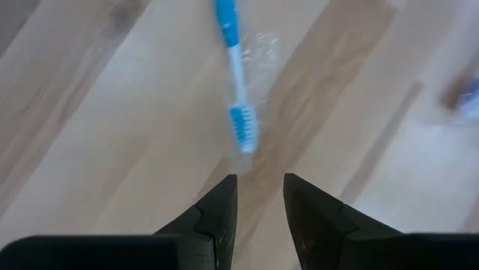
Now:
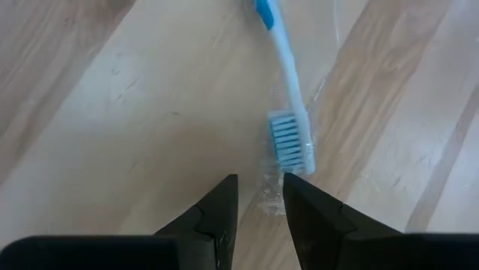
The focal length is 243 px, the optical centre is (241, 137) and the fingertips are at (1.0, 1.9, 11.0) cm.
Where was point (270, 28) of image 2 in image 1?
[229, 47]
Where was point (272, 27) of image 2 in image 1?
[230, 48]
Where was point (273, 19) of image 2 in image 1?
[231, 42]
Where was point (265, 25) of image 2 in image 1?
[226, 43]
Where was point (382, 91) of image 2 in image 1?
[325, 91]
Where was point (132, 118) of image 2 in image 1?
[134, 108]
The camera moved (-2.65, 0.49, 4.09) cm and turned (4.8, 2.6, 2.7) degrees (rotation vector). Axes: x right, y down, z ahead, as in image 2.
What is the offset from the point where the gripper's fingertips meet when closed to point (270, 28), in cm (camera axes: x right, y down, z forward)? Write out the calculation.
In image 1: (229, 47)
Lens distortion: small
With the camera's turn undone = (229, 47) rotated by (-4.8, -2.6, -2.7) degrees = (215, 70)
Disparity in x = 215 - 270 = -55 px
Pixels from centre = 215 - 241 = -26 px
Depth = (focal length * move right - pixels from centre * move ahead) / disparity = (243 * (-2.65) - (-26) * 4.09) / (-55) = (-643.95 - (-106.34)) / (-55) = -537.61 / (-55) = 9.8 cm
Right of the camera = (x - centre x) * depth / focal length = (270 - 241) * 9.8 / 243 = 1.2 cm
Down from the camera = (y - centre y) * depth / focal length = (28 - 137) * 9.8 / 243 = -4.4 cm
From the fingertips = (right, down, depth) - fingertips = (1.2, -4.4, 9.8) - (1.0, 1.9, 11.0) = (0.2, -6.3, -1.2) cm
Between the fingers? no
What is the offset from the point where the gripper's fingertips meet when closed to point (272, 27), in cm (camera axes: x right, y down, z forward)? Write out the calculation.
In image 1: (230, 48)
Lens distortion: small
With the camera's turn undone = (230, 48) rotated by (-4.8, -2.6, -2.7) degrees = (216, 71)
Disparity in x = 216 - 272 = -56 px
Pixels from centre = 216 - 241 = -25 px
Depth = (focal length * move right - pixels from centre * move ahead) / disparity = (243 * (-2.65) - (-25) * 4.09) / (-56) = (-643.95 - (-102.25)) / (-56) = -541.7 / (-56) = 9.7 cm
Right of the camera = (x - centre x) * depth / focal length = (272 - 241) * 9.7 / 243 = 1.2 cm
Down from the camera = (y - centre y) * depth / focal length = (27 - 137) * 9.7 / 243 = -4.4 cm
From the fingertips = (right, down, depth) - fingertips = (1.2, -4.4, 9.7) - (1.0, 1.9, 11.0) = (0.2, -6.3, -1.3) cm
Between the fingers? no
